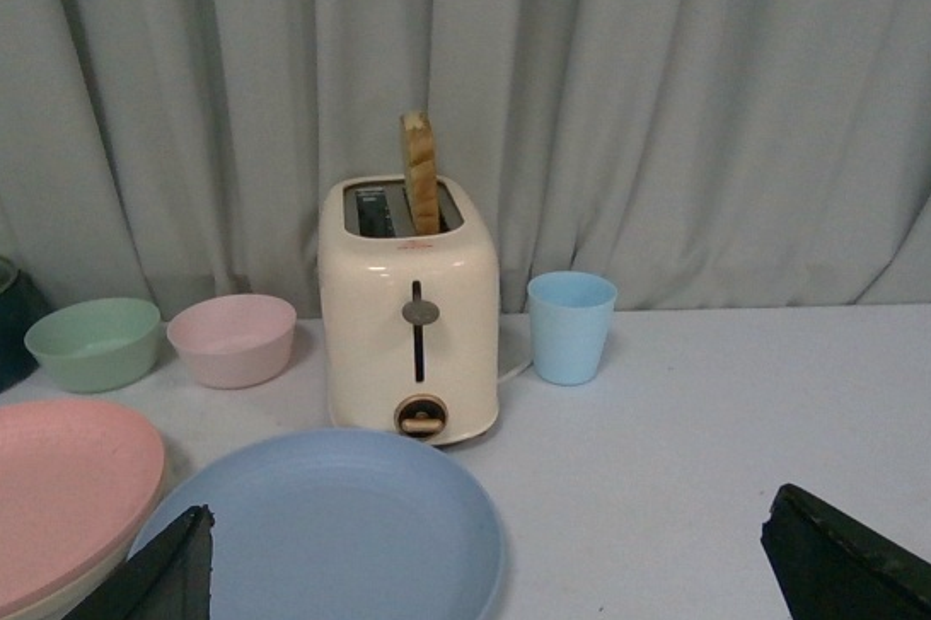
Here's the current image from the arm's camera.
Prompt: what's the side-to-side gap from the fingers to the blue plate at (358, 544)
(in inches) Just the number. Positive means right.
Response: -1.6

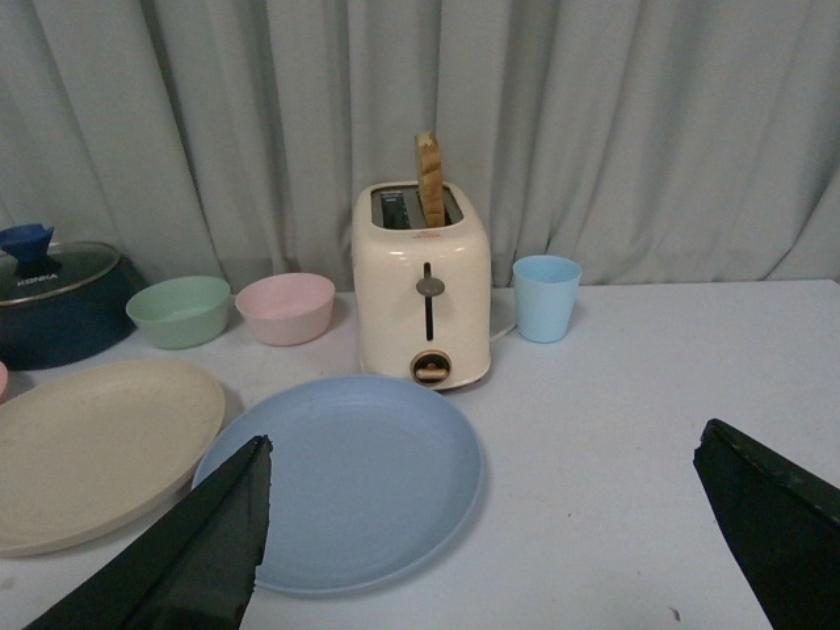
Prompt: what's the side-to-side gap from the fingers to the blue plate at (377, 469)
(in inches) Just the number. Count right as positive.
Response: -1.8

